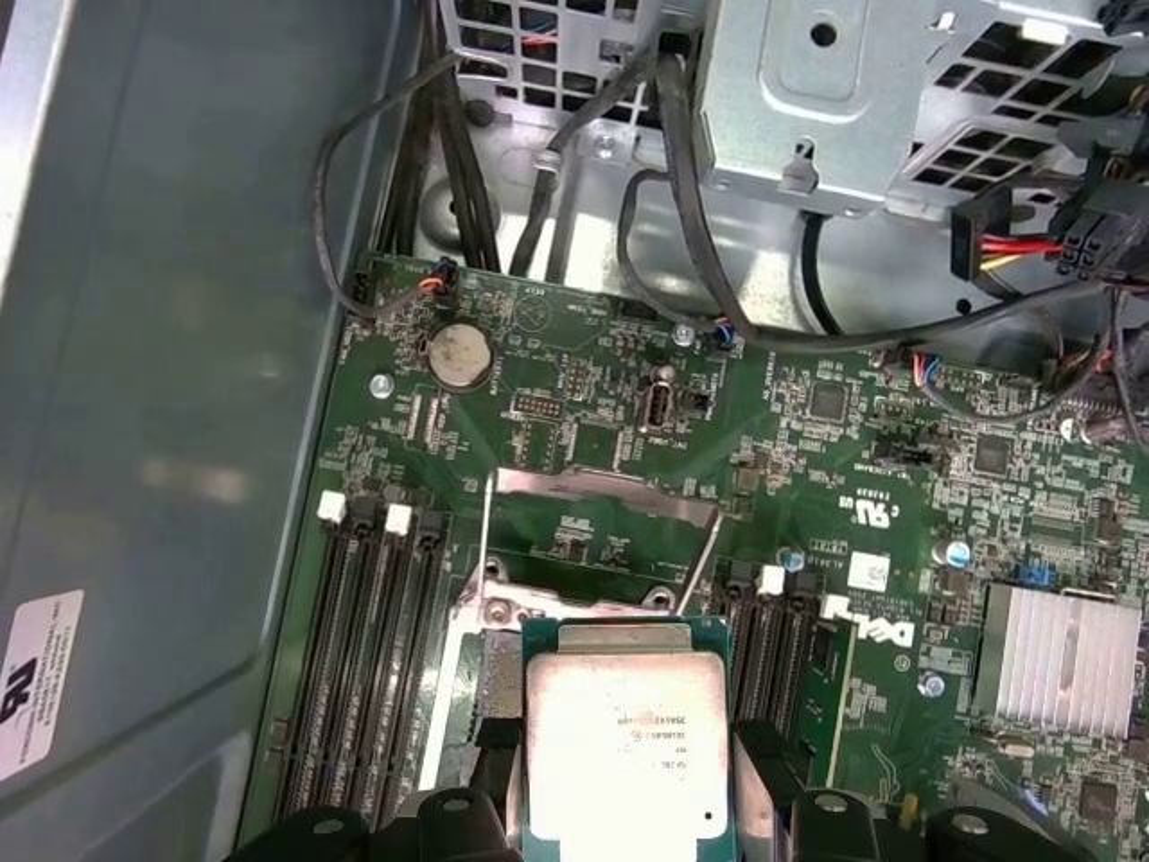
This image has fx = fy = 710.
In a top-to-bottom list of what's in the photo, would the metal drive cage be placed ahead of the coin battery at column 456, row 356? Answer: yes
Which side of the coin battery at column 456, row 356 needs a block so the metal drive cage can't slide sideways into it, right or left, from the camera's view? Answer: right
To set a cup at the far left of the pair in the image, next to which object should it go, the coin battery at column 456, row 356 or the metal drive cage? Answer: the coin battery
